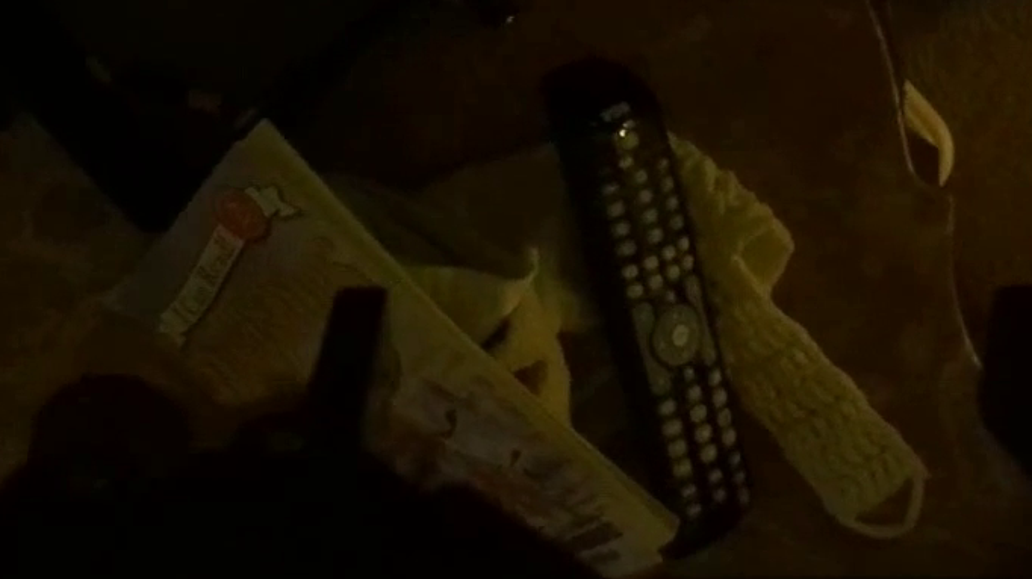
Operator: With x counting up from the image's left edge, would assigning the pale rectangular booklet's x to the black remote by mistake give an x that is too large or too small?
a: too small
b: too large
Robot: a
Operator: Were the pale rectangular booklet and the black remote swapped, would the camera then see the black remote to the right or left of the pale rectangular booklet?
a: left
b: right
Robot: a
